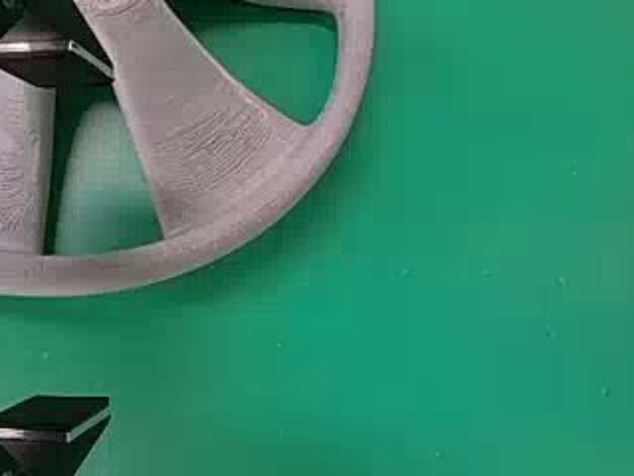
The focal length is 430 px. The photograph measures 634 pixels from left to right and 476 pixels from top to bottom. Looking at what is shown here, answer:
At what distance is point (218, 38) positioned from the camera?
240 mm

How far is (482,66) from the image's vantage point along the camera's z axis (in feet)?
0.999

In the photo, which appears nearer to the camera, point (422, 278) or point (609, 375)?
point (422, 278)

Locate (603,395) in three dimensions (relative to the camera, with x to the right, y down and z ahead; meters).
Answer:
(0.211, 0.116, 0.310)

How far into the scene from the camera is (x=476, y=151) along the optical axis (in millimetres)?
294

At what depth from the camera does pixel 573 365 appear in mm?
303

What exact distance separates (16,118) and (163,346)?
0.125m

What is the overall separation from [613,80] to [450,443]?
0.317 meters

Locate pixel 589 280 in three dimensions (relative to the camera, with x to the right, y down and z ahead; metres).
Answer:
(0.204, 0.032, 0.317)

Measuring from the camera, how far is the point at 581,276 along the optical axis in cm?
31.4

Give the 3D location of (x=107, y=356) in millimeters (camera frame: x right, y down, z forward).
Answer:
(-101, 57, 206)

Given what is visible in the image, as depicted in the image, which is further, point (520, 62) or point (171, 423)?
point (520, 62)

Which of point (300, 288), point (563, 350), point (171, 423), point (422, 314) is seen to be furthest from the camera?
point (563, 350)

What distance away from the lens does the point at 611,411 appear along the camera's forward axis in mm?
311

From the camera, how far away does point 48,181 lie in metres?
0.201

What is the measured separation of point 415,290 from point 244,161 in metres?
0.129

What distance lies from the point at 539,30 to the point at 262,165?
258mm

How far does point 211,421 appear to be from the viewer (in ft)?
0.713

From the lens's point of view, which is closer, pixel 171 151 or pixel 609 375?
pixel 171 151

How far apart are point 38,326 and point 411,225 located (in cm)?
20.8

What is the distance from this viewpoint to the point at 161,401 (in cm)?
21.1

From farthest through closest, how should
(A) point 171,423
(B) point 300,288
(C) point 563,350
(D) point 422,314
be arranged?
(C) point 563,350
(D) point 422,314
(B) point 300,288
(A) point 171,423

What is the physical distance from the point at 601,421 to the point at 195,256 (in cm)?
31.3
